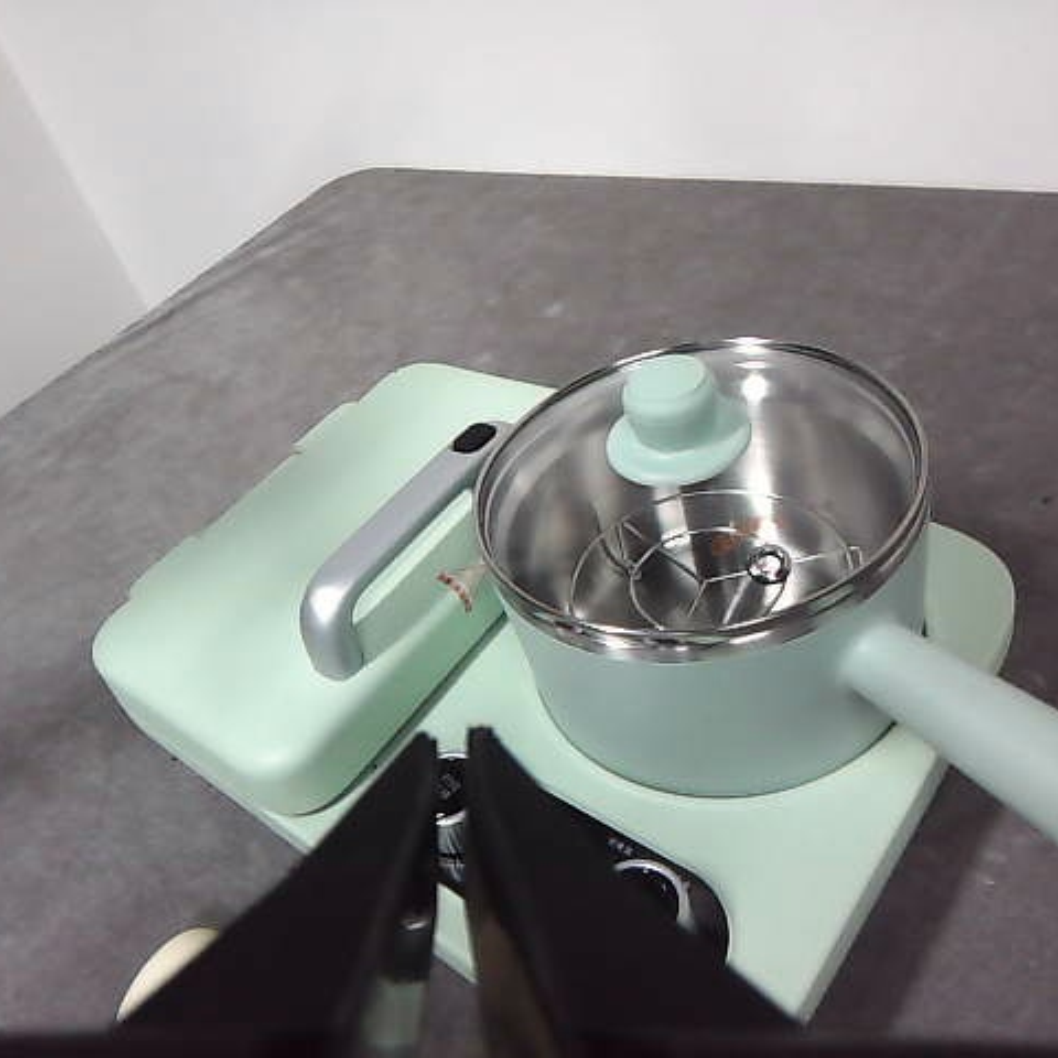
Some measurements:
> If the photo were mistakenly rotated 180 degrees and then flipped top-to-bottom, which side of centre would the handle at 1054,770 be on, right or left?
Left.
> If you tore the picture into two strips with a vertical tear separating the handle at 1054,770 from the lid knob at 682,430, which strip would the lid knob at 682,430 be on, the left or right strip?
Left.
